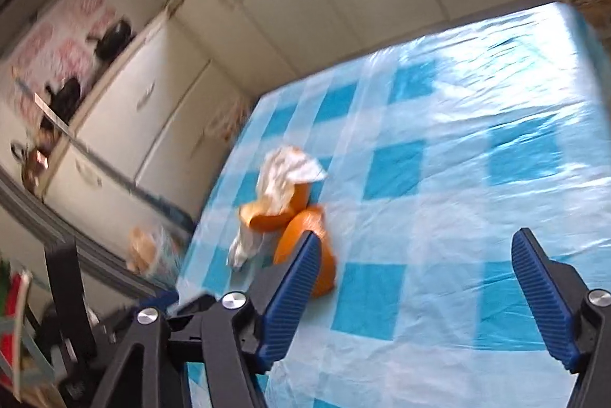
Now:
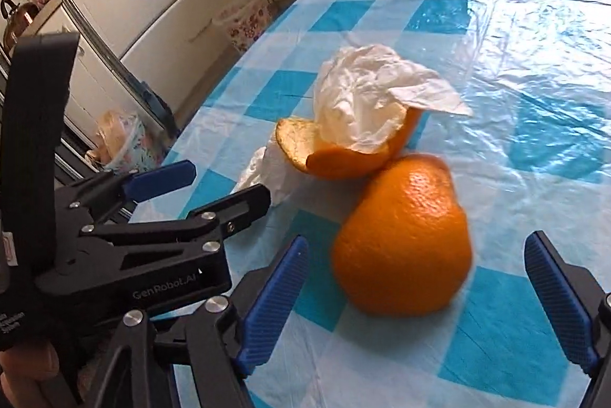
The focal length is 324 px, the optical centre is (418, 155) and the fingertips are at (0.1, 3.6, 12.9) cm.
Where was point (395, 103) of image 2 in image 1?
[289, 183]
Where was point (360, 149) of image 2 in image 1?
[272, 214]
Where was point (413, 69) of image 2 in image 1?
[298, 159]
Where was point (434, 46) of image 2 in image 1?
[330, 130]
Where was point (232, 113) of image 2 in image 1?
[224, 208]
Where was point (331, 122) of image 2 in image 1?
[265, 201]
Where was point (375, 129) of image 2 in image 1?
[281, 201]
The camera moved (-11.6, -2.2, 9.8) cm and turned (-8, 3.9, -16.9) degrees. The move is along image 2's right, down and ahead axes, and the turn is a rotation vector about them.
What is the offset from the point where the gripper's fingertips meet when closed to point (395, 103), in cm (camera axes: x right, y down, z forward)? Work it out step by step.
Match in image 1: (289, 183)
Lens distortion: too large to triangulate
Estimated depth ≈ 16.2 cm
Right of the camera = (x − centre x) × depth / focal length = (395 − 418) × 16.2 / 324 = -1.1 cm
Down from the camera = (y − centre y) × depth / focal length = (103 − 155) × 16.2 / 324 = -2.6 cm
From the fingertips = (right, down, depth) − fingertips = (-1.1, -2.6, 16.2) − (0.1, 3.6, 12.9) = (-1.2, -6.2, 3.3) cm
Would closing now pinch that exact spot? no
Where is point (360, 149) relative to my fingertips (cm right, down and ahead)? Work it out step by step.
Match in image 1: (272, 214)
Lens distortion: too large to triangulate
Estimated depth ≈ 14.7 cm
Right of the camera = (x − centre x) × depth / focal length = (360 − 418) × 14.7 / 324 = -2.6 cm
Down from the camera = (y − centre y) × depth / focal length = (149 − 155) × 14.7 / 324 = -0.3 cm
From the fingertips = (right, down, depth) − fingertips = (-2.6, -0.3, 14.7) − (0.1, 3.6, 12.9) = (-2.7, -3.9, 1.8) cm
Would closing now pinch that exact spot? no
